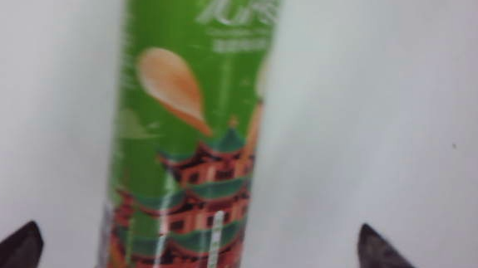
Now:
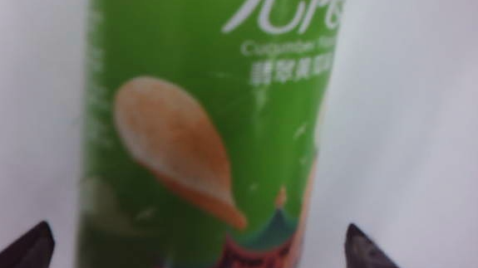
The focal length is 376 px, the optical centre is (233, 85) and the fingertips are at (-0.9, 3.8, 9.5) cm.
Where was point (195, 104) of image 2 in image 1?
[182, 62]
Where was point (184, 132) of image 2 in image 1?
[176, 78]
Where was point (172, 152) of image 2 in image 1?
[169, 89]
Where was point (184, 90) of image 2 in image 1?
[175, 55]
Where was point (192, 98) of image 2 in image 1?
[180, 59]
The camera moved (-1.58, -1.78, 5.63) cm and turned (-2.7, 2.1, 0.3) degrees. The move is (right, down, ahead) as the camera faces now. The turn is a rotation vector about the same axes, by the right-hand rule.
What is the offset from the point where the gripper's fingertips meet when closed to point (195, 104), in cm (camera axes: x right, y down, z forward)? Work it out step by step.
In image 1: (182, 62)
Lens distortion: small
Corrected for the turn = (182, 62) rotated by (2.7, -2.1, -0.3) degrees = (167, 44)
Shift in y = 44 - 104 = -60 px
Pixels from centre = 44 - 85 = -41 px
Depth = (focal length * move down - pixels from centre * move ahead) / shift = (376 * (-1.78) - (-41) * 5.63) / (-60) = (-669.28 - (-230.83)) / (-60) = -438.45 / (-60) = 7.3 cm
Right of the camera = (x - centre x) * depth / focal length = (195 - 233) * 7.3 / 376 = -0.7 cm
Down from the camera = (y - centre y) * depth / focal length = (104 - 85) * 7.3 / 376 = 0.4 cm
Offset = (right, down, depth) - fingertips = (-0.7, 0.4, 7.3) - (-0.9, 3.8, 9.5) = (0.2, -3.4, -2.2) cm
Would the fingertips close on that exact spot? no
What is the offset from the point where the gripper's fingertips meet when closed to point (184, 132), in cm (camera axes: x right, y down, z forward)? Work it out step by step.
In image 1: (176, 78)
Lens distortion: small
Corrected for the turn = (176, 78) rotated by (2.7, -2.1, -0.3) degrees = (162, 60)
Shift in y = 60 - 132 = -72 px
Pixels from centre = 60 - 85 = -25 px
Depth = (focal length * move down - pixels from centre * move ahead) / shift = (376 * (-1.78) - (-25) * 5.63) / (-72) = (-669.28 - (-140.75)) / (-72) = -528.53 / (-72) = 7.3 cm
Right of the camera = (x - centre x) * depth / focal length = (184 - 233) * 7.3 / 376 = -1.0 cm
Down from the camera = (y - centre y) * depth / focal length = (132 - 85) * 7.3 / 376 = 0.9 cm
Offset = (right, down, depth) - fingertips = (-1.0, 0.9, 7.3) - (-0.9, 3.8, 9.5) = (-0.1, -2.9, -2.2) cm
Would the fingertips close on that exact spot? no
